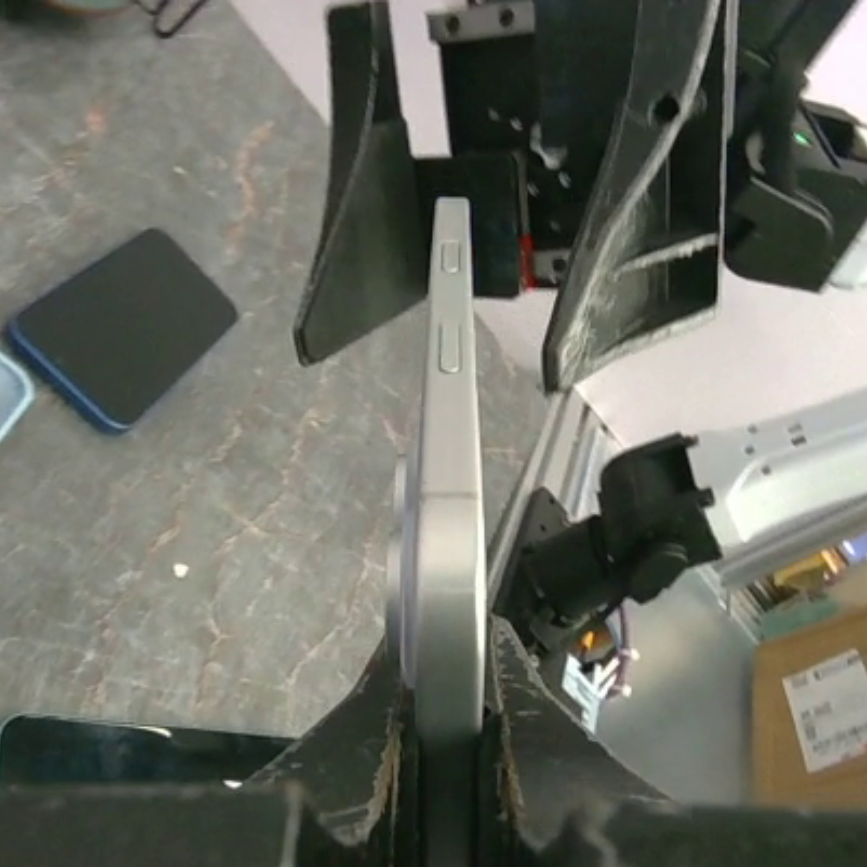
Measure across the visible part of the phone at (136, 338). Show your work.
True span ≈ 6.8 cm
Endpoints: (77, 278), (177, 379)
Span in the image = √((177 − 77)² + (379 − 278)²) = 142 px
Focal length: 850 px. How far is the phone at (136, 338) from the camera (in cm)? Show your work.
Distance from the camera = focal length × true span / span in the image = 850 × 6.8 / 142 = 40.7 cm
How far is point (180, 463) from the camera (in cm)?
42.9
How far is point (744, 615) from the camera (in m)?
0.926
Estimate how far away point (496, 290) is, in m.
0.307
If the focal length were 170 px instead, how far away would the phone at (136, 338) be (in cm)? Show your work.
Distance from the camera = focal length × true span / span in the image = 170 × 6.8 / 142 = 8.1 cm
